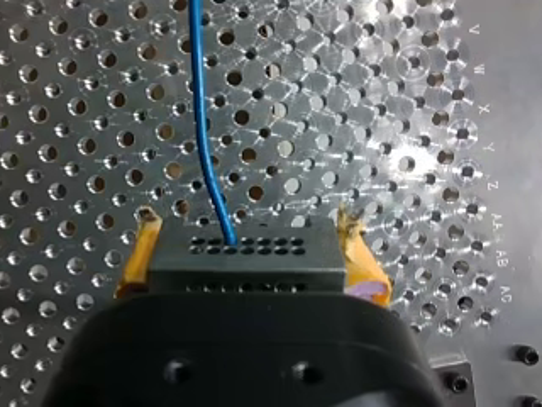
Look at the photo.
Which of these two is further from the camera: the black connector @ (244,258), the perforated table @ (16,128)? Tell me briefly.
The perforated table, I'd say.
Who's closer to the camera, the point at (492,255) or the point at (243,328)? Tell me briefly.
The point at (243,328) is nearer.
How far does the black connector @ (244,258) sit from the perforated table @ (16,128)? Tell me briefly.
They're about 8.1 inches apart.
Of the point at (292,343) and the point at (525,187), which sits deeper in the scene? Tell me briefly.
The point at (525,187), I'd say.
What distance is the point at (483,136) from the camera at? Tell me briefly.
I'd say 11.3 inches.
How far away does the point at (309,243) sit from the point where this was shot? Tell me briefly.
It's about 4.7 inches away.
